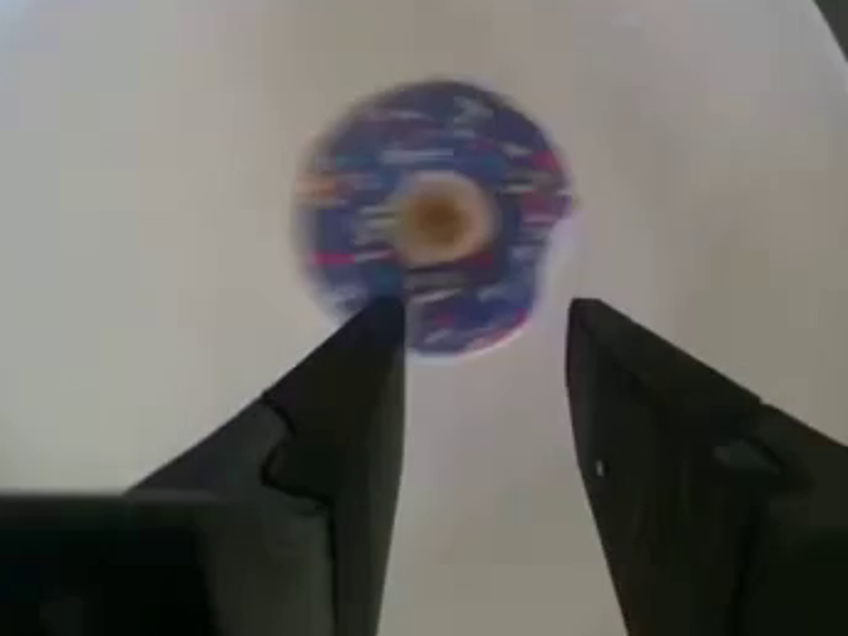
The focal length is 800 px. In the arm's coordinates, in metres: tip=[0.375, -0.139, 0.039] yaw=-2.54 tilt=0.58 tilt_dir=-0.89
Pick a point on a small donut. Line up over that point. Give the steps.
Small donut: pixel (435, 220)
Spot straight below the gripper: (482, 364)
Offset right in the picture ≈ -0.009 m
Offset up in the picture ≈ 0.027 m
Picture right, in the arm's axes = (cos(yaw), sin(yaw)) = (cos(-2.54), sin(-2.54)) = (-0.824, -0.566)
Picture up, in the arm's axes = (-sin(yaw), cos(yaw)) = (0.566, -0.824)
Move = offset right × picture right + offset up × picture up = -0.009 × (-0.824, -0.566) + 0.027 × (0.566, -0.824) = (0.023, -0.017) m
New position = tip + move = (0.375, -0.139) + (0.023, -0.017) = (0.398, -0.156) m
Length of the move = √(0.023² + (-0.017)²) = 0.029 m
Already lined up (within 0.02 m)? 0.029 ≥ 0.02, so no
